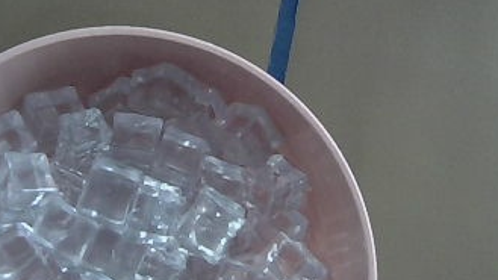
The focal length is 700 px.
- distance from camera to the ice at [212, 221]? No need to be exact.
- 0.31 m
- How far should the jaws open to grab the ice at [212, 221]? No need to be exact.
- 0.02 m
